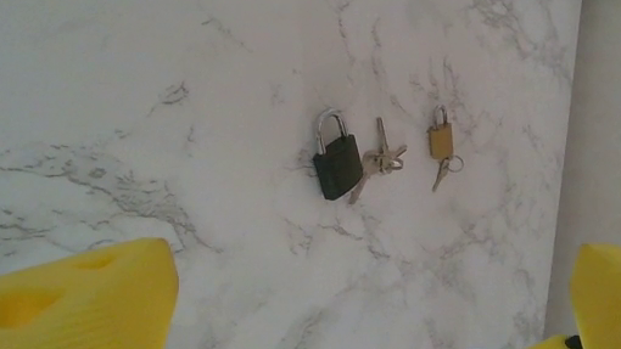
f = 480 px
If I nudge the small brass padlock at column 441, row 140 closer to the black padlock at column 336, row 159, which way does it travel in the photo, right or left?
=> left
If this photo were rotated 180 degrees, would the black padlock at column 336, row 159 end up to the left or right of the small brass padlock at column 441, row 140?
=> right
